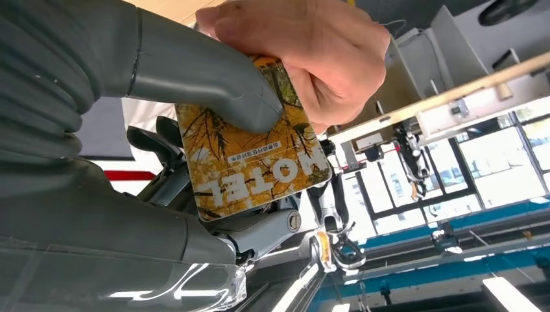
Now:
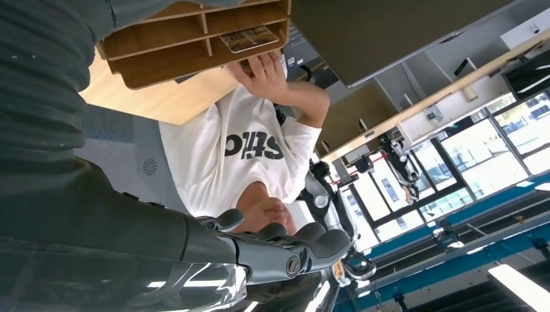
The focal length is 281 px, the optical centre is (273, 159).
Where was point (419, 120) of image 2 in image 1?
[441, 113]
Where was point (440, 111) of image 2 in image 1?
[467, 106]
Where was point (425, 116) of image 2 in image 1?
[450, 109]
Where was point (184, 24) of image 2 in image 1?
out of view
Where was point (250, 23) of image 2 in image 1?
out of view
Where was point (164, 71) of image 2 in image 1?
out of view
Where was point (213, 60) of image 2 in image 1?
out of view
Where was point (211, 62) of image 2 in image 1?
out of view
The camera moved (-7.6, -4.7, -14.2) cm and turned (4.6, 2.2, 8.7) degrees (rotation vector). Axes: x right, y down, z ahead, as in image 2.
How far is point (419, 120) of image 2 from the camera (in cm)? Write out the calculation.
In image 1: (441, 113)
Lens distortion: small
With the camera's turn undone = (441, 113) rotated by (-4.6, -2.2, -8.7) degrees = (418, 113)
Shift in y = 113 − 120 = -7 px, too small to triangulate
Depth by eye ≈ 278.9 cm
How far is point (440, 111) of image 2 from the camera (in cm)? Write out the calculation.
In image 1: (467, 106)
Lens distortion: small
With the camera's turn undone = (467, 106) rotated by (-4.6, -2.2, -8.7) degrees = (441, 103)
Shift in y = 103 − 111 = -8 px, too small to triangulate
Depth by eye ≈ 269.9 cm
